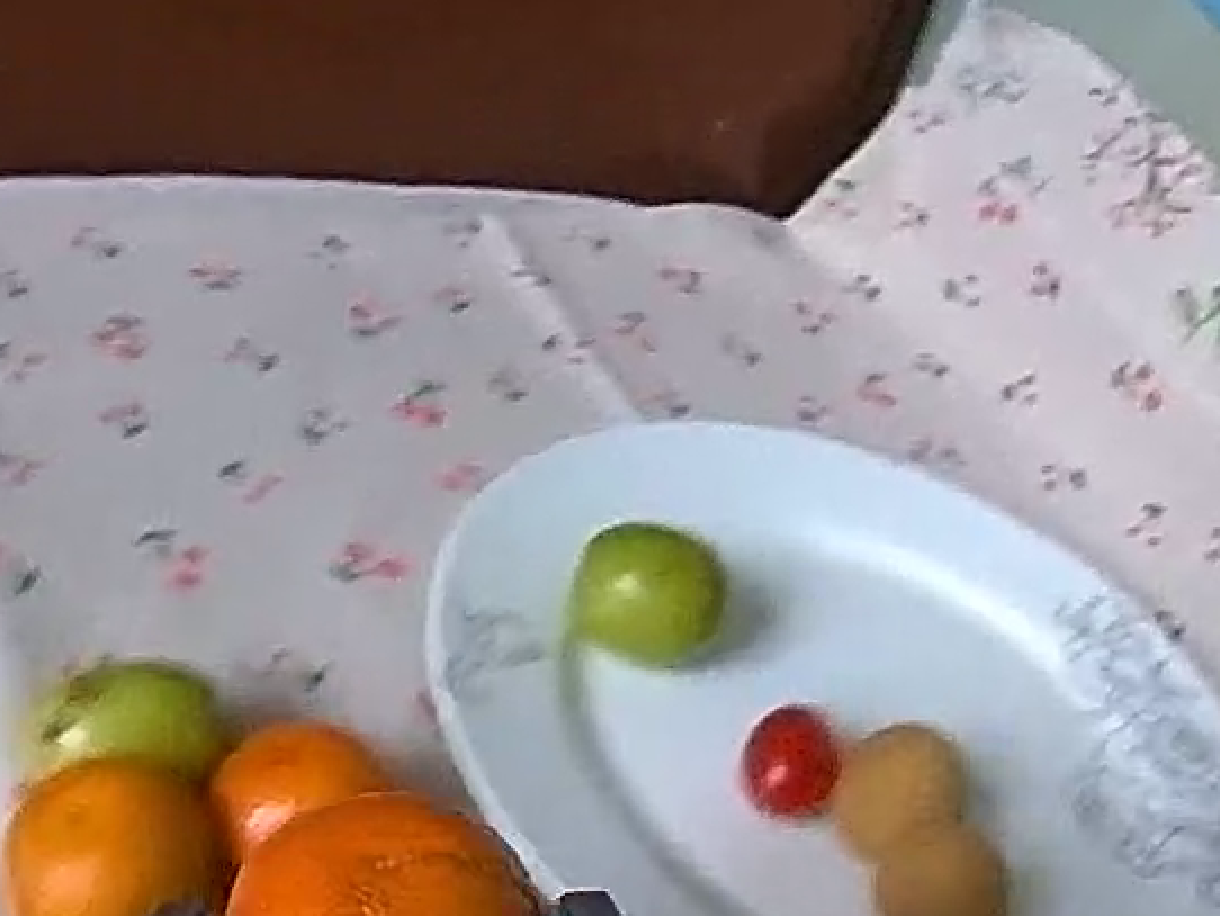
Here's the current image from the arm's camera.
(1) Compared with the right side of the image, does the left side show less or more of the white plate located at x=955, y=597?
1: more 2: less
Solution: 2
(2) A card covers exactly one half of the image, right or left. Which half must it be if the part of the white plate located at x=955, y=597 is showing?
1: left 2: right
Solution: 1
